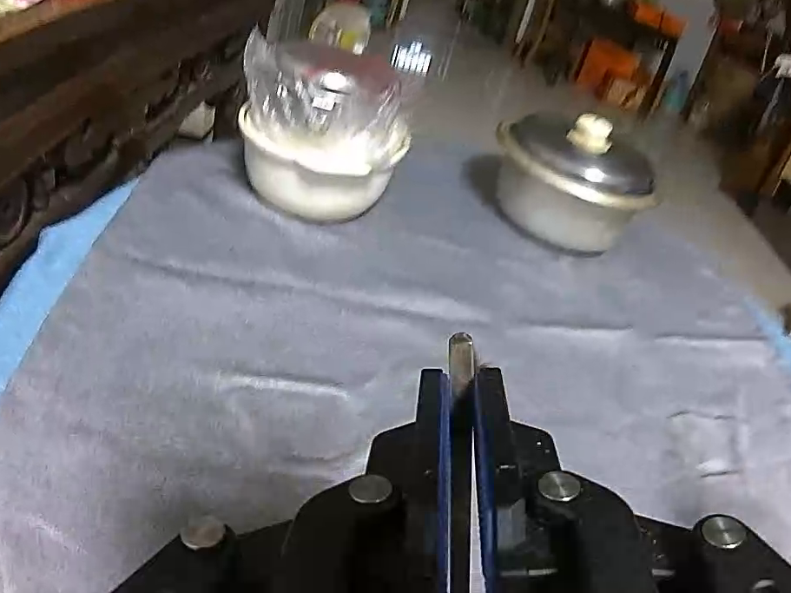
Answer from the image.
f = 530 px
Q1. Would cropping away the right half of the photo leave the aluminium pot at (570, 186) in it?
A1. no

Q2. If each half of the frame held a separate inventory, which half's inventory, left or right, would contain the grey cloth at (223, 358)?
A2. left

